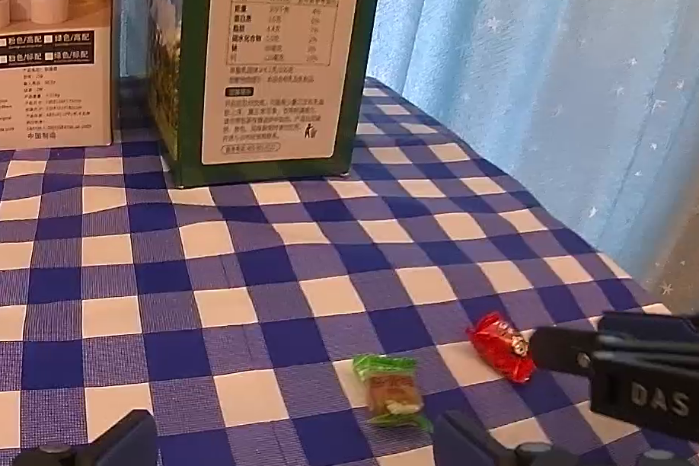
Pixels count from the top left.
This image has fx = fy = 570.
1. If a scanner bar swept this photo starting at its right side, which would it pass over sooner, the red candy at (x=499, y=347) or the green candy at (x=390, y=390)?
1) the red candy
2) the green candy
1) the red candy
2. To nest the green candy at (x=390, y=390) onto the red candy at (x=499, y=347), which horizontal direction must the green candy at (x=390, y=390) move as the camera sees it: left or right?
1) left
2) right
2) right
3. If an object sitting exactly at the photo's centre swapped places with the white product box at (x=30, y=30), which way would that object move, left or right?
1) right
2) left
2) left
